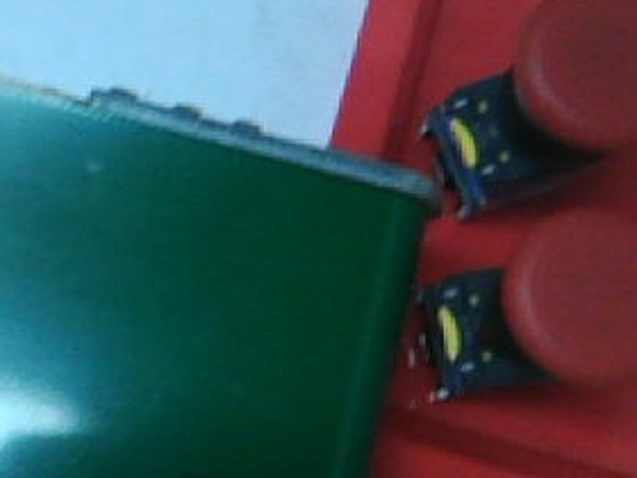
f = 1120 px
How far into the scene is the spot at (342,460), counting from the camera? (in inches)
9.2 inches
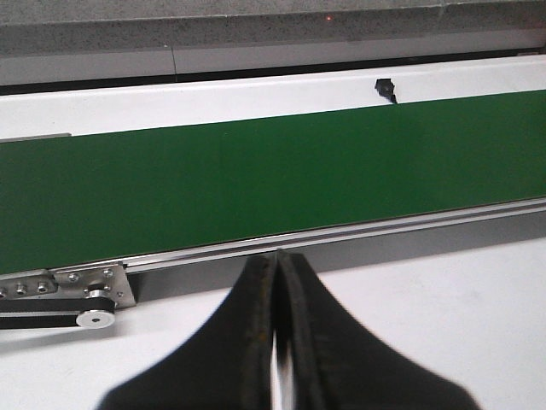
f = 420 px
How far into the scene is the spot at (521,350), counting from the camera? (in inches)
13.9 inches
